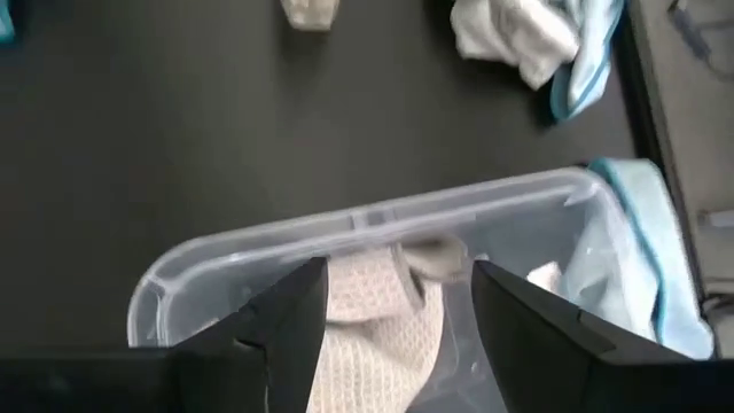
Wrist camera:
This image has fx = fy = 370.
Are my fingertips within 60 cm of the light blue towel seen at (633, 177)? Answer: yes
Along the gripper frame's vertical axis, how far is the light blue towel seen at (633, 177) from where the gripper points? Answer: 4.0 cm down
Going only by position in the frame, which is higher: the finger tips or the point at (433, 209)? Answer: the point at (433, 209)
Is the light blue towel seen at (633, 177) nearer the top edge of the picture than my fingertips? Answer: yes
